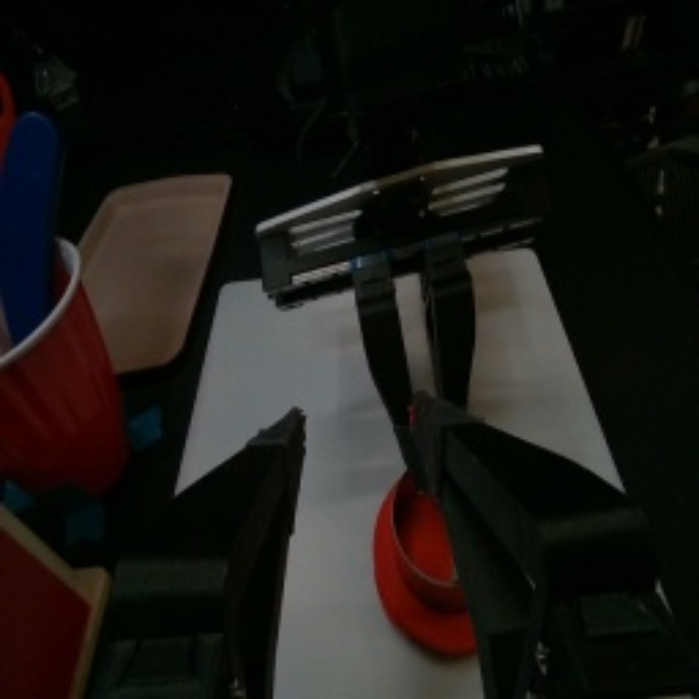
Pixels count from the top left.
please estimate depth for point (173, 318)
0.361 metres

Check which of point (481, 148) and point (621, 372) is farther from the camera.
point (481, 148)

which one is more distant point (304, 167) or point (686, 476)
point (304, 167)

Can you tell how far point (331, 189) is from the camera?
0.436 metres

